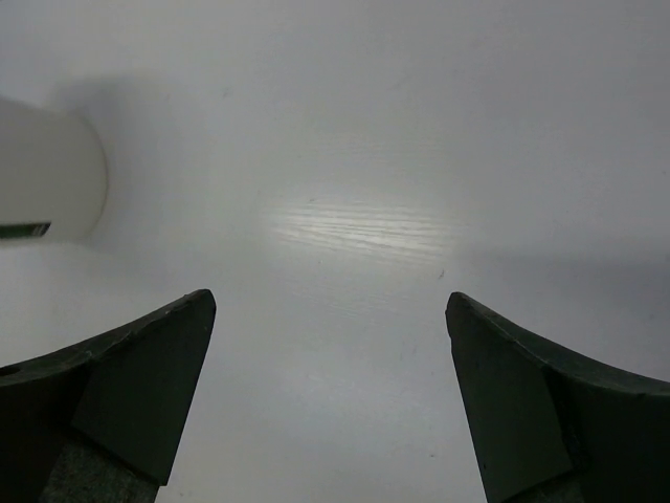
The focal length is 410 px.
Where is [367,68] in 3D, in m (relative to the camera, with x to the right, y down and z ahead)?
(0.020, -0.154, 0.351)

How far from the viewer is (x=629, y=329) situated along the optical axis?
279 millimetres

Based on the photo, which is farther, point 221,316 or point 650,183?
point 221,316

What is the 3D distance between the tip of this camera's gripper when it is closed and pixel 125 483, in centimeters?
8.0

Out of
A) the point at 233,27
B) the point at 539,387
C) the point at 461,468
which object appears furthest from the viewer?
the point at 233,27

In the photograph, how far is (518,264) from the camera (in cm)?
30.7

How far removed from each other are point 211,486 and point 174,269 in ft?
0.794

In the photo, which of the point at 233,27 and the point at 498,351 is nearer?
the point at 498,351

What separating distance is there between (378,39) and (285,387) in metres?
0.329

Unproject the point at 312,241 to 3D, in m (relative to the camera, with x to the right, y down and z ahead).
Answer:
(-0.029, -0.006, 0.381)

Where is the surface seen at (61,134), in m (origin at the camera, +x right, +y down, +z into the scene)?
(-0.307, -0.123, 0.440)

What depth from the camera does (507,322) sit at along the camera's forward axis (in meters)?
0.112

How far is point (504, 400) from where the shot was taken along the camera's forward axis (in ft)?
0.312

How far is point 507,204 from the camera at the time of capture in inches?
12.15

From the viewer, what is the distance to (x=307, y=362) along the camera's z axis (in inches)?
15.29

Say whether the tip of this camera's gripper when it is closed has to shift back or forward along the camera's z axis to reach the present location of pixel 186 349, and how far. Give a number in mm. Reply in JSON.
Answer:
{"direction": "back", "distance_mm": 23}

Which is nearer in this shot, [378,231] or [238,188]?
[378,231]

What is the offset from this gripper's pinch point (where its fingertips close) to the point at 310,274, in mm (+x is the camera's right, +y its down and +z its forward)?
(-26, 5, 234)

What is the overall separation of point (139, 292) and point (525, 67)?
45.6 centimetres

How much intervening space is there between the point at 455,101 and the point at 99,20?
453 mm

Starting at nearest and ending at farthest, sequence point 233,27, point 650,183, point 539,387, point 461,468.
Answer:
1. point 539,387
2. point 650,183
3. point 461,468
4. point 233,27

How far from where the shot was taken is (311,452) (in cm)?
39.1

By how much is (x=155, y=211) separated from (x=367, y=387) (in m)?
0.306

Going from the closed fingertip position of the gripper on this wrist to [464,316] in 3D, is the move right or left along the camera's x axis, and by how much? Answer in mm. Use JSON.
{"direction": "right", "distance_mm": 43}

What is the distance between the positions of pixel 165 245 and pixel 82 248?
15.2 centimetres

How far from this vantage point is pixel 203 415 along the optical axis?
1.470 ft

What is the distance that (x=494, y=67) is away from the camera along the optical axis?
30.9cm
